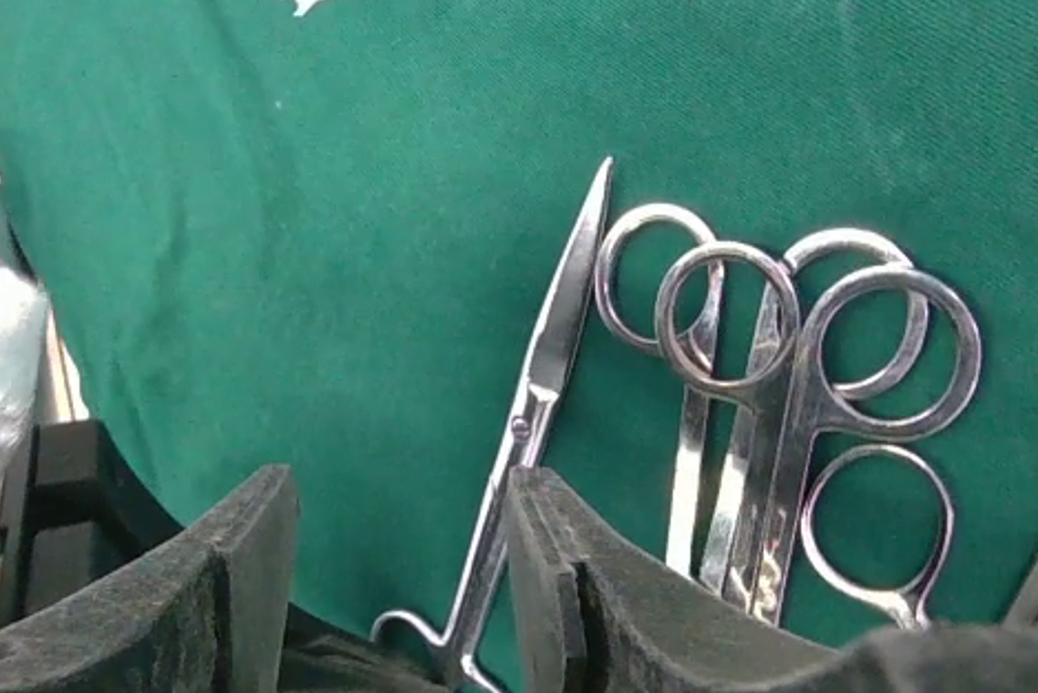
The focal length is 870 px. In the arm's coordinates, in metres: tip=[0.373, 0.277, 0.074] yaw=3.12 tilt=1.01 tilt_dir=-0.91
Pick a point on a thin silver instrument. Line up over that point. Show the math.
Thin silver instrument: pixel (649, 215)
Spot straight below the gripper: (578, 431)
Offset right in the picture ≈ 0.017 m
Offset up in the picture ≈ 0.045 m
Picture right, in the arm's axes = (cos(yaw), sin(yaw)) = (cos(3.12), sin(3.12)) = (-1.000, 0.022)
Picture up, in the arm's axes = (-sin(yaw), cos(yaw)) = (-0.022, -1.000)
Move = offset right * picture right + offset up * picture up = 0.017 * (-1.000, 0.022) + 0.045 * (-0.022, -1.000) = (-0.018, -0.045) m
New position = tip + move = (0.373, 0.277) + (-0.018, -0.045) = (0.355, 0.232) m
Distance to move = sqrt((-0.018)^2 + (-0.045)^2) = 0.048 m
Lined up before moving (within 0.02 m)? 0.048 >= 0.02, so no
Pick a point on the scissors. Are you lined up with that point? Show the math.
Scissors: pixel (452, 647)
Spot straight below the gripper: (578, 431)
Offset right in the picture ≈ -0.039 m
Offset up in the picture ≈ -0.063 m
Picture right, in the arm's axes = (cos(yaw), sin(yaw)) = (cos(3.12), sin(3.12)) = (-1.000, 0.022)
Picture up, in the arm's axes = (-sin(yaw), cos(yaw)) = (-0.022, -1.000)
Move = offset right * picture right + offset up * picture up = -0.039 * (-1.000, 0.022) + (-0.063) * (-0.022, -1.000) = (0.040, 0.062) m
New position = tip + move = (0.373, 0.277) + (0.040, 0.062) = (0.413, 0.339) m
Distance to move = sqrt(0.040^2 + 0.062^2) = 0.074 m
Lined up (within 0.02 m)? 0.074 >= 0.02, so no
